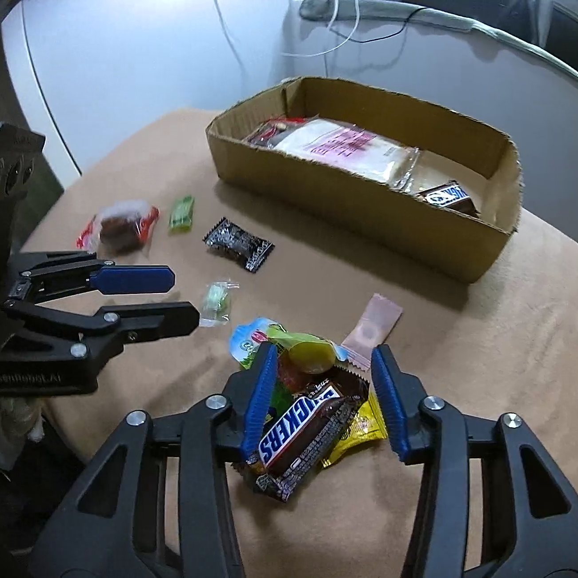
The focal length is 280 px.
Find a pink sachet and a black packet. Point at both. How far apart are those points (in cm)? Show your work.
Pink sachet: pixel (373, 327), depth ≈ 16.8 cm
Black packet: pixel (238, 242), depth ≈ 19.7 cm
Gap across the image ≈ 11.1 cm
Depth gap = 19.7 − 16.8 = 2.9 cm
Total distance = √(gap across the image² + depth gap²) = √(11.1² + 2.9²) = 11.5 cm
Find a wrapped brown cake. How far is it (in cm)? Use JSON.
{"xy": [120, 227], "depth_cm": 18.6}
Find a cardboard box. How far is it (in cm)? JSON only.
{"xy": [364, 214], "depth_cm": 18.2}
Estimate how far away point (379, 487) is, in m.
0.12
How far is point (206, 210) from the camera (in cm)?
22.9
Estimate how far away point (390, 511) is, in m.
0.11
